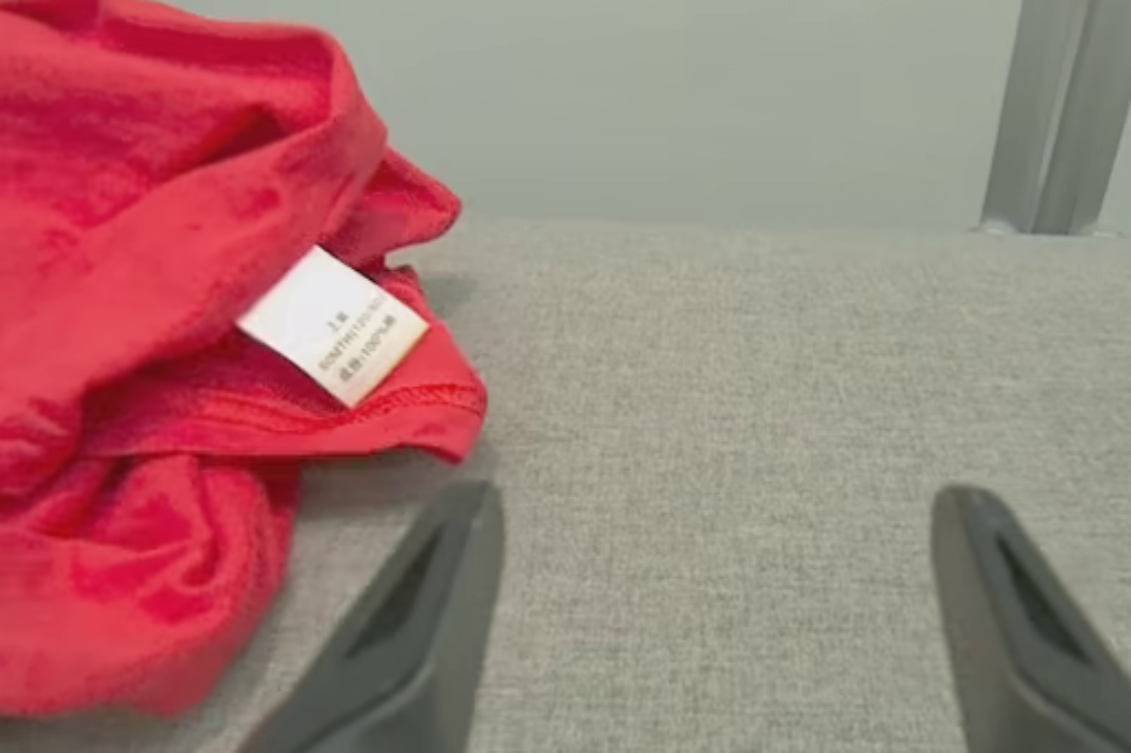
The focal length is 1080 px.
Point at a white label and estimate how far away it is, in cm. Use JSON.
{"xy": [328, 316], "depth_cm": 23.4}
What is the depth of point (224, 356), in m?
0.233
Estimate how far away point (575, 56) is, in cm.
62.2
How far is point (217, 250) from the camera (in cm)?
22.9
